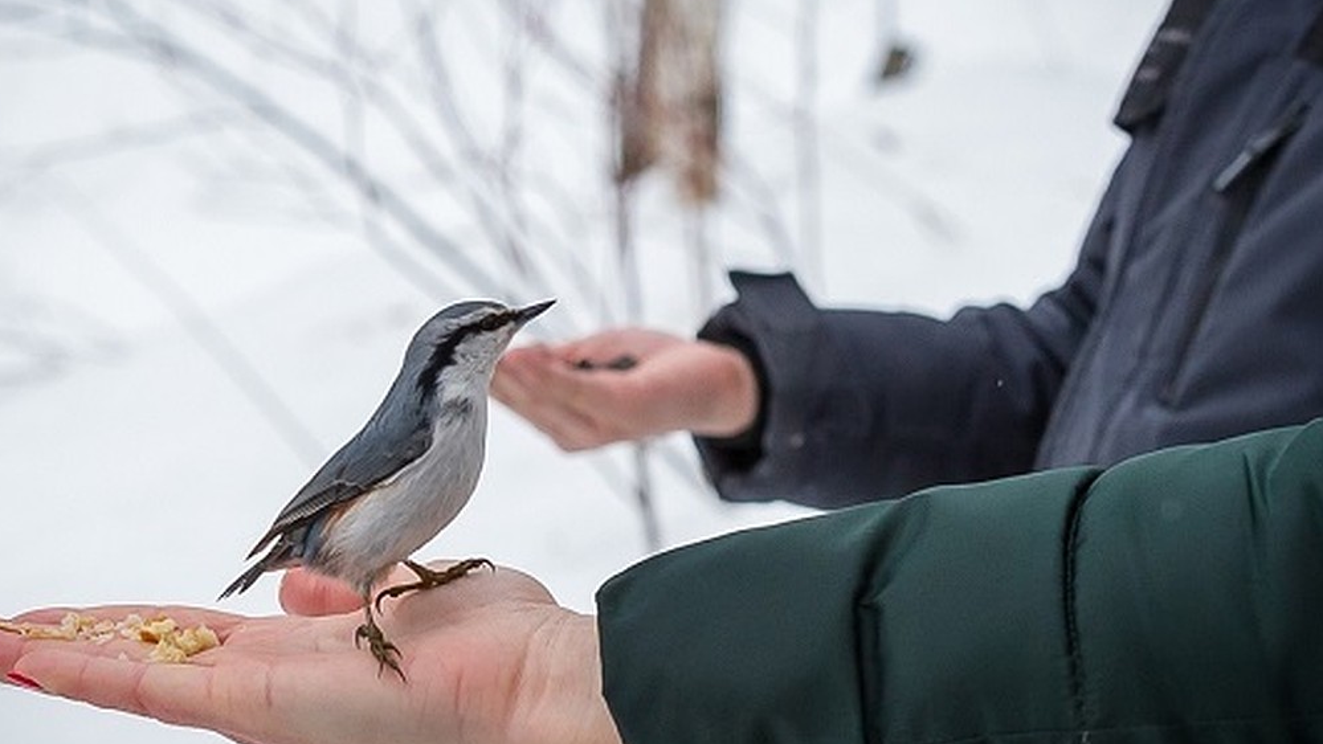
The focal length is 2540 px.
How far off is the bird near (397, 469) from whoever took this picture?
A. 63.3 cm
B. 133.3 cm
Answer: A. 63.3 cm
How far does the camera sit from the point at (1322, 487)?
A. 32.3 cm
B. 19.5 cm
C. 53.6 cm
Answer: C. 53.6 cm
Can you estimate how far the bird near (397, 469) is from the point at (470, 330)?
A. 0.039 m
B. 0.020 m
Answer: A. 0.039 m
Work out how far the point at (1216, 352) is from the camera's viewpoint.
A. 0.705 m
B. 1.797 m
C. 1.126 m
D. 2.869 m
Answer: A. 0.705 m
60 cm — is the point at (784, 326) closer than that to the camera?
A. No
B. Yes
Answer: A. No
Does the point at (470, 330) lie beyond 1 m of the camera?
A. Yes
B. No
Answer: B. No
